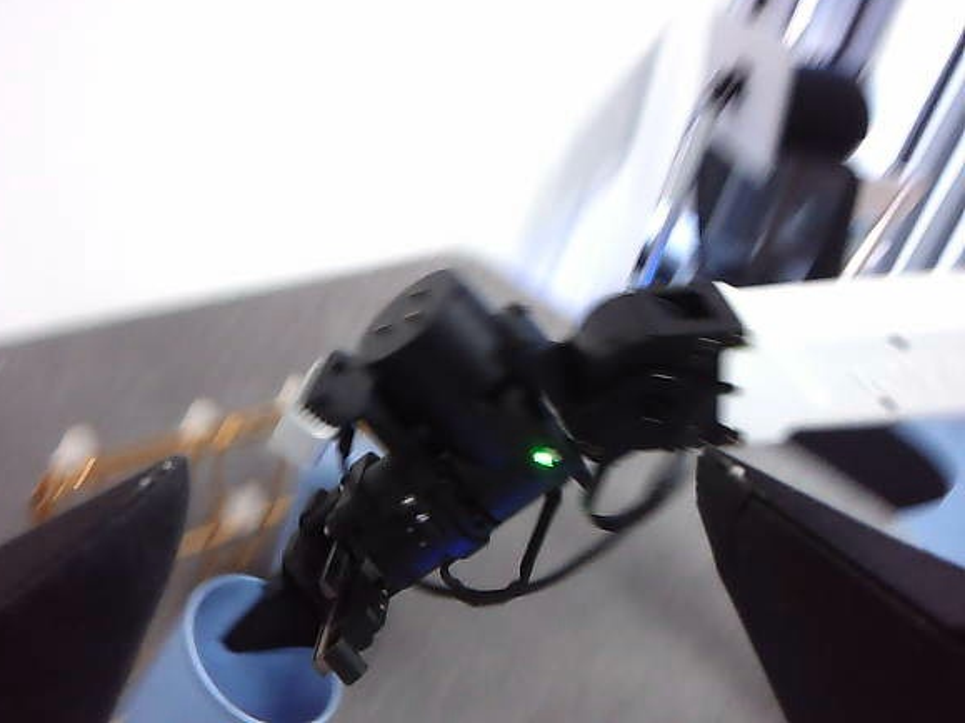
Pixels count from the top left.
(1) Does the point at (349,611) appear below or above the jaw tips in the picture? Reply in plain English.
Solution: The point at (349,611) appears below the jaw tips in the picture.
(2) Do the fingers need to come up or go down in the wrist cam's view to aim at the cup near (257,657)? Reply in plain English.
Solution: Direction: down.
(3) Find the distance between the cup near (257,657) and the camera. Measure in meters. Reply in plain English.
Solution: Somewhere near 0.408 metres.
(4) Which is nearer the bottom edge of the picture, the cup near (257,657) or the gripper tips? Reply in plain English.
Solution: The cup near (257,657) is nearer the bottom of the picture than the gripper tips.
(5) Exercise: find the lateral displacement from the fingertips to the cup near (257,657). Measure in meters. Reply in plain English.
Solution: 0.100 metres left, roughly.
